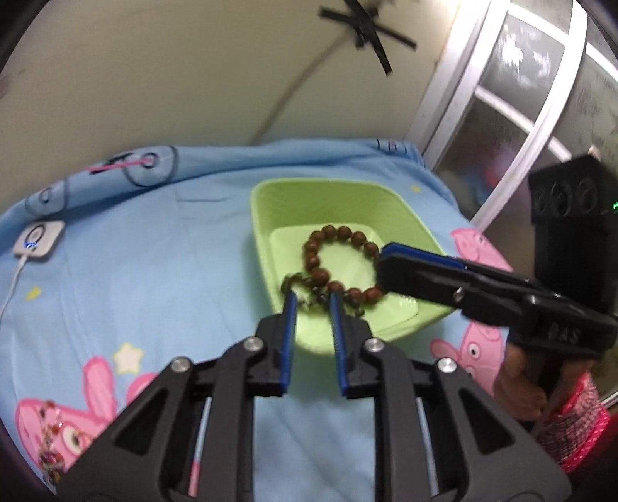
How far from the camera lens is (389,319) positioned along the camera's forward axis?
0.682 ft

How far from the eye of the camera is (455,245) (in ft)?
1.03

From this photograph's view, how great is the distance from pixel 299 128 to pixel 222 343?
321 millimetres

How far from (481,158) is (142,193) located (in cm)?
64.9

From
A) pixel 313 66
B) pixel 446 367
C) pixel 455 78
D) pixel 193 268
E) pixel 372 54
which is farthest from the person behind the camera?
pixel 455 78

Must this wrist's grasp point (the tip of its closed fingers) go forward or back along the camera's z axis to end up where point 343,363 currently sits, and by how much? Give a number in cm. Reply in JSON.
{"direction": "back", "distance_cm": 6.0}

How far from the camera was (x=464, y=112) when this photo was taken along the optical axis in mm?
411

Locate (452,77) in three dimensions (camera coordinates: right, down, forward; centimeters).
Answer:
(31.5, -37.7, 36.6)

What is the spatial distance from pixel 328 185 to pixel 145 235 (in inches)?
7.93

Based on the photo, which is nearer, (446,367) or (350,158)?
(446,367)

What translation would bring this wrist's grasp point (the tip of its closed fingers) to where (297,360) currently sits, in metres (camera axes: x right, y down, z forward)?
(-0.011, 0.053, 0.036)

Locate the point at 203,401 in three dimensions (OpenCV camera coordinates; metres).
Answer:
(-0.037, 0.054, 0.062)

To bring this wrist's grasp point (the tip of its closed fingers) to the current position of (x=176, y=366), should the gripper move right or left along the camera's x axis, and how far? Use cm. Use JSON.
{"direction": "left", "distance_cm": 4.4}

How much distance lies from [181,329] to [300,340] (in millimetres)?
100

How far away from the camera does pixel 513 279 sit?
113 millimetres

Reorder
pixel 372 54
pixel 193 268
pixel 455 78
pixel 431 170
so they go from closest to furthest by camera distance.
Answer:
pixel 193 268 → pixel 372 54 → pixel 455 78 → pixel 431 170

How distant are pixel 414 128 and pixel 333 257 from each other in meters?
0.45

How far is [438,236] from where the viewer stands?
1.045 feet

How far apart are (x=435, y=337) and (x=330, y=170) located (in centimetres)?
27.3

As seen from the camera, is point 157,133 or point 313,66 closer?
point 157,133

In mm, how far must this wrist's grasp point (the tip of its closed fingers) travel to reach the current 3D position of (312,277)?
75

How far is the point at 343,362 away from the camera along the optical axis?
7.1 cm

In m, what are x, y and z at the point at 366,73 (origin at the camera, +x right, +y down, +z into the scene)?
(0.091, -0.291, 0.319)

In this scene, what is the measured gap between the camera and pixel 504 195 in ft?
1.20

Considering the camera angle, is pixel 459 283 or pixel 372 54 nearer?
pixel 459 283

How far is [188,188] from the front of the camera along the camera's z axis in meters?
0.25

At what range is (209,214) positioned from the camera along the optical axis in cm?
24.2
